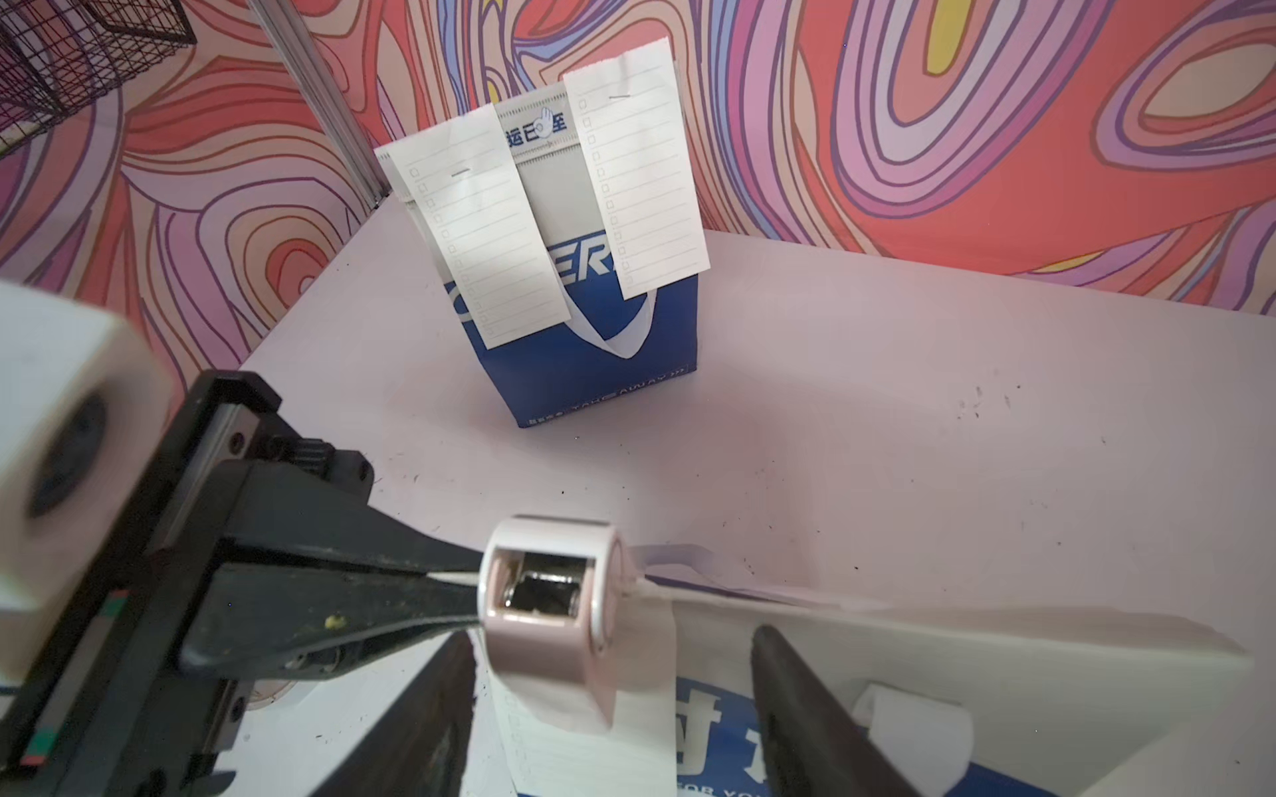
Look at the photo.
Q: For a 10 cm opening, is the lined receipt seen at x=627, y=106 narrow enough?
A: yes
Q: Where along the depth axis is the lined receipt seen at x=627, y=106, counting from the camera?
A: 300 mm
